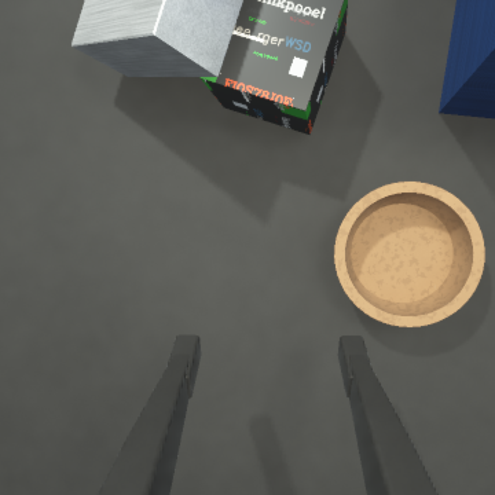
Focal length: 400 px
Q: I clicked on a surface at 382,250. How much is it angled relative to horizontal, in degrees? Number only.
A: 0
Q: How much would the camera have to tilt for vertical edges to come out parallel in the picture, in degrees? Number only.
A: 78
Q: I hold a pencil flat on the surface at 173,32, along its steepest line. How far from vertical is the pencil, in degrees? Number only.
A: 35
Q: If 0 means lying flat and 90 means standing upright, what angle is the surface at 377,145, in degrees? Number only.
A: 0
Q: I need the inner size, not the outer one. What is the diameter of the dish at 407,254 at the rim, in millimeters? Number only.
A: 53
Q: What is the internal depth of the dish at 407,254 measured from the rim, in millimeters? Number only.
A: 16
